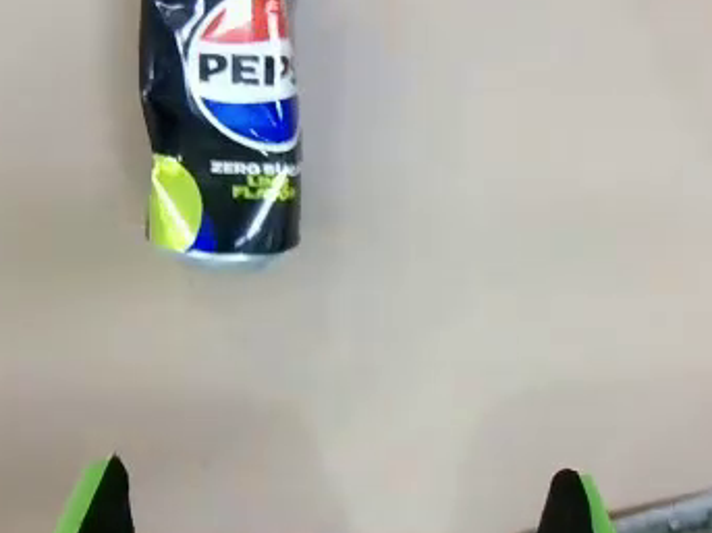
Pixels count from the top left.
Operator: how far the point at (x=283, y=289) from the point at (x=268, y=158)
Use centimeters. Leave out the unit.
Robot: 7.7
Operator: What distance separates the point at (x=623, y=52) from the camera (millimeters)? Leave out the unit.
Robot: 296
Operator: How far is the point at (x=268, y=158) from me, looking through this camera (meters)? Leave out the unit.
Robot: 0.223
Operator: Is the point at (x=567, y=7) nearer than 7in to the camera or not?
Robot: No
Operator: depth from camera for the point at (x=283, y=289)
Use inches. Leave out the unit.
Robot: 11.3
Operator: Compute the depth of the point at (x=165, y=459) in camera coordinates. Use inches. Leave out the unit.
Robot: 11.7
